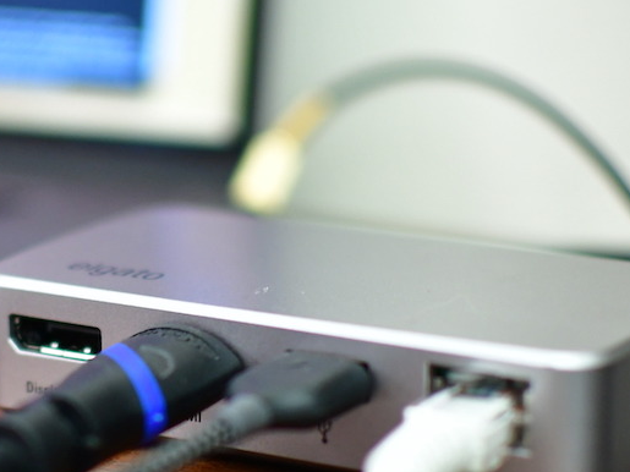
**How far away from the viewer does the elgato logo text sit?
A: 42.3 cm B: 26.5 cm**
B

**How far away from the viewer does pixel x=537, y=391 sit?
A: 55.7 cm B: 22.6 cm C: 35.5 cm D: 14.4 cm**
B

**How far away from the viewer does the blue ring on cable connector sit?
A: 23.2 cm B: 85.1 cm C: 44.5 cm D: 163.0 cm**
A

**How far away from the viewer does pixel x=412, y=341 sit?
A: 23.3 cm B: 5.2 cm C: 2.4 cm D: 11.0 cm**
A

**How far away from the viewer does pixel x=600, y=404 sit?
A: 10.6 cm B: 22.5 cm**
B

